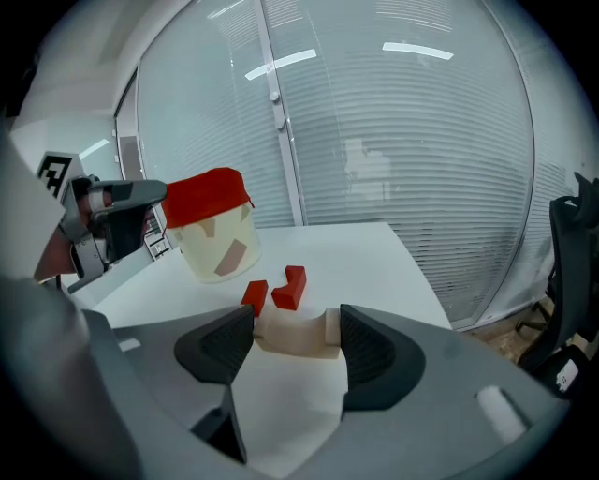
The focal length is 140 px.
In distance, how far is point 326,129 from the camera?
0.361m

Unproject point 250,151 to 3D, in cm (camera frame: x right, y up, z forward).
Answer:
(-17.5, 30.9, 45.2)

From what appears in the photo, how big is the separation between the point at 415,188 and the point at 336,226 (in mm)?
287

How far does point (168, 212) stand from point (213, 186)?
0.093 meters

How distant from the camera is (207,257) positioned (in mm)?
224

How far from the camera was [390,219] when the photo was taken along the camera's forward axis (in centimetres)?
42.2

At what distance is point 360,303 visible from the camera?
16.0cm

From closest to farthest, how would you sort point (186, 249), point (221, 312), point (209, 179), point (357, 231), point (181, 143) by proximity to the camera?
1. point (221, 312)
2. point (209, 179)
3. point (186, 249)
4. point (357, 231)
5. point (181, 143)

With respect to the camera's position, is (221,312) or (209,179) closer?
(221,312)

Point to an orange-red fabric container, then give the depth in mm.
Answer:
(214, 234), 219 mm

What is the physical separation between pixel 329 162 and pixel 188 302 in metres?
0.500

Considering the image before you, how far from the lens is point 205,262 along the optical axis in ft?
0.742

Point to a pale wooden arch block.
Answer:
(298, 337)

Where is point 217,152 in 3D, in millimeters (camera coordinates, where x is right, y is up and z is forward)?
(-332, 345, 481)

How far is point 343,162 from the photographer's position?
392 mm

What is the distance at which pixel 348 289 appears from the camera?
0.613 ft

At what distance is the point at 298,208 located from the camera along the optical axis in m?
0.469

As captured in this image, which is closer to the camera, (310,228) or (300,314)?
(300,314)

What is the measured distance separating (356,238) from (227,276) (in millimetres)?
290
